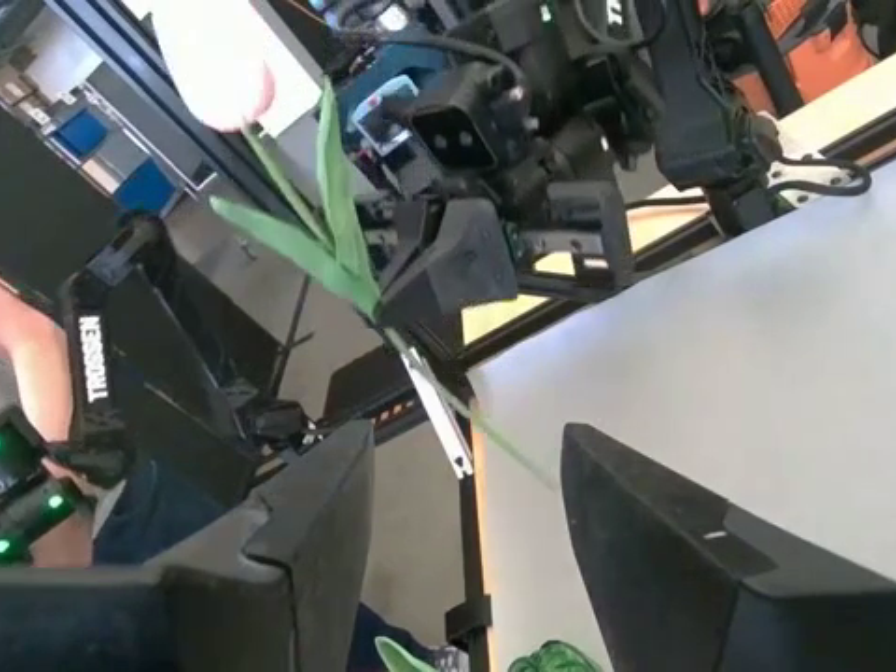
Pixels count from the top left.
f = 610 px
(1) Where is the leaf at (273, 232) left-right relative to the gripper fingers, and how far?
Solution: Left 71 millimetres.
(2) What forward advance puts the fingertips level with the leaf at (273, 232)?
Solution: 161 millimetres.
